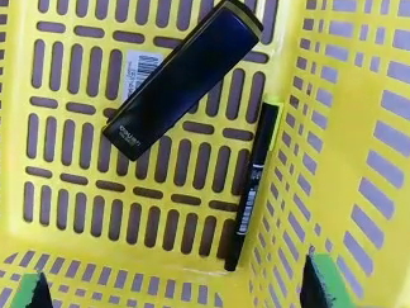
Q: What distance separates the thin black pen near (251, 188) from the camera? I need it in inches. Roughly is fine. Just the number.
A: 12
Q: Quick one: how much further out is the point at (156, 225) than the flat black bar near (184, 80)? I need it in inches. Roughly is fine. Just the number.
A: 3
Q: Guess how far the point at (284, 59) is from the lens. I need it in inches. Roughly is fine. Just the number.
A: 12
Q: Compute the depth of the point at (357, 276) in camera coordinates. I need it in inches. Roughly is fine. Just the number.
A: 7
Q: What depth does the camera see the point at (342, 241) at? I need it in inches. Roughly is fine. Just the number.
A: 8
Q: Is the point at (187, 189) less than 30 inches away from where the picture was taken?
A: Yes
